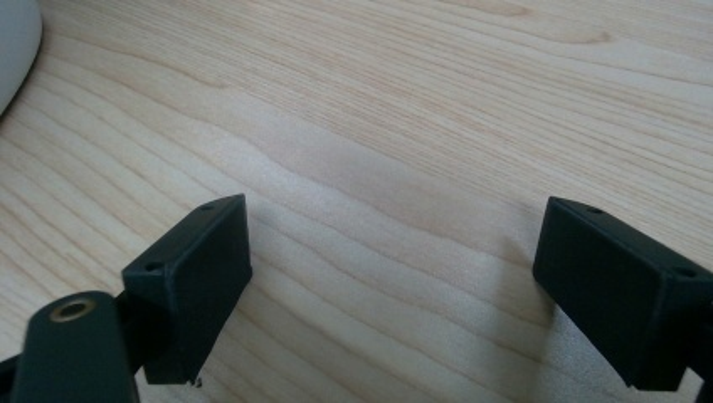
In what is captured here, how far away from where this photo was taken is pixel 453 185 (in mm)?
114

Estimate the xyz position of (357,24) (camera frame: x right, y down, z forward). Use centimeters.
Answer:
(0.1, -7.3, 15.0)

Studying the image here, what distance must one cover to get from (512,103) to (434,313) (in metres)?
0.08

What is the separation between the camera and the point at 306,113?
5.05 inches

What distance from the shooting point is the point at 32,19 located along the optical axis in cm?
14.1

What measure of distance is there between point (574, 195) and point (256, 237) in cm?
9.8

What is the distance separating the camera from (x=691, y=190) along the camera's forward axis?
113mm

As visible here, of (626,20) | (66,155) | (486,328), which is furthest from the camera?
(626,20)

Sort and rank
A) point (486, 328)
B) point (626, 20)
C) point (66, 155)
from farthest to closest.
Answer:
1. point (626, 20)
2. point (66, 155)
3. point (486, 328)

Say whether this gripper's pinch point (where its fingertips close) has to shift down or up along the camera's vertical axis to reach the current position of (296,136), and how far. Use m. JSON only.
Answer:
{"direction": "up", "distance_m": 0.028}

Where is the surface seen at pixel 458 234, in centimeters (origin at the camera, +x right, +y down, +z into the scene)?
(3.0, 1.0, 10.7)

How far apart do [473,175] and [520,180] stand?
15mm

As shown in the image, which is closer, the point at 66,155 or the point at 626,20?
the point at 66,155

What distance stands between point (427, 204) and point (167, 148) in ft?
0.29

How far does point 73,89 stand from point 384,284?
0.13 meters

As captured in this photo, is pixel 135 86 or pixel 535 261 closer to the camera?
pixel 535 261

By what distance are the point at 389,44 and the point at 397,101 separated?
3.0 centimetres

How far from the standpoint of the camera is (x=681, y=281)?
56 mm

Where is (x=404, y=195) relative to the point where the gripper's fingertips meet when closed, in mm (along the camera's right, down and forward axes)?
(6, -8, 1)

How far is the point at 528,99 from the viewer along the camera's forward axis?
0.13 m

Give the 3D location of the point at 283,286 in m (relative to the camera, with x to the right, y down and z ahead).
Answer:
(-0.020, 0.024, 0.100)

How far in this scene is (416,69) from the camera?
13.8cm

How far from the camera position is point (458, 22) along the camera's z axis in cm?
15.0

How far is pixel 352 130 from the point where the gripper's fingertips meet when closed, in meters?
0.04

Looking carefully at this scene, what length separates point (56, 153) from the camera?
12.1 centimetres

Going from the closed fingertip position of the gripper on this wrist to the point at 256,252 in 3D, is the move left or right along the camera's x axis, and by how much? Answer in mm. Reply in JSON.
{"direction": "left", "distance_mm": 37}

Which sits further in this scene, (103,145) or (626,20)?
(626,20)
